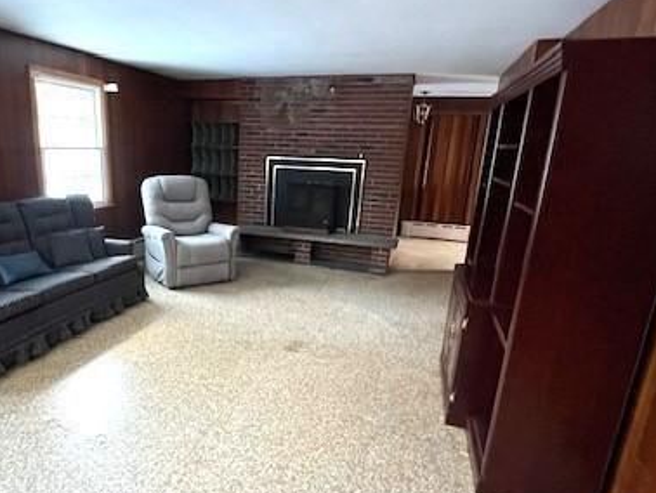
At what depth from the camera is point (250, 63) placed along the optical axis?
4.52m

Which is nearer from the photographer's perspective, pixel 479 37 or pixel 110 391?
pixel 110 391

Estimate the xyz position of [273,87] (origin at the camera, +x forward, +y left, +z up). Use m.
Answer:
(5.42, 0.77, 1.98)

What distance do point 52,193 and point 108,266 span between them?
1.27 m

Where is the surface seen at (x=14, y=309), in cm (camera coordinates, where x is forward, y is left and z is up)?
(231, 197, -40)

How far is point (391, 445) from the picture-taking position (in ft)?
7.06

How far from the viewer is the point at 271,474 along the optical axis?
1.83 meters

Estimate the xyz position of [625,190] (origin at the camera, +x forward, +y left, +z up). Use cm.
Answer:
(163, -93, 17)

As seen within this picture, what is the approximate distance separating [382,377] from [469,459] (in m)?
0.76

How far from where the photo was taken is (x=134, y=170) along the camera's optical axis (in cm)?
490

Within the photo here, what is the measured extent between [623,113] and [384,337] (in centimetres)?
225

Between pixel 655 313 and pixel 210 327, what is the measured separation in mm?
2612

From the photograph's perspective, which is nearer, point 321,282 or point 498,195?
point 498,195

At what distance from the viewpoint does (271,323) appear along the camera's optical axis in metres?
3.47

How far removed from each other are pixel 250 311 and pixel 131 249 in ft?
4.09

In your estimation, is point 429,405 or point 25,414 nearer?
point 25,414

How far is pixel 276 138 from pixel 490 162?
3216mm

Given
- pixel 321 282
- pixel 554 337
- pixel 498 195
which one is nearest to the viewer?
pixel 554 337

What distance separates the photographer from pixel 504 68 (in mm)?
4898

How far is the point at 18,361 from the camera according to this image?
7.72ft

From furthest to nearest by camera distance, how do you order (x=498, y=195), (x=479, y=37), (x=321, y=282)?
1. (x=321, y=282)
2. (x=479, y=37)
3. (x=498, y=195)

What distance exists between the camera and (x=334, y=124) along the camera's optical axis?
539 cm

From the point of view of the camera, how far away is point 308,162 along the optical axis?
547 centimetres
